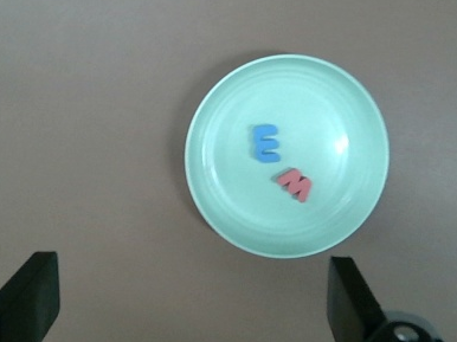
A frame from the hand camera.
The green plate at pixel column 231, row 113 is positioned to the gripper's right.
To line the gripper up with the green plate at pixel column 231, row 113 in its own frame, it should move 1.9 centimeters to the right and 2.8 centimeters up.
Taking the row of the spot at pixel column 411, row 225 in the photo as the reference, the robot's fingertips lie below it.
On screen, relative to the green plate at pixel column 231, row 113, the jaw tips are lower.
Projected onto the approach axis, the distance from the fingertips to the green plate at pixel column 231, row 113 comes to 30.3 centimeters.
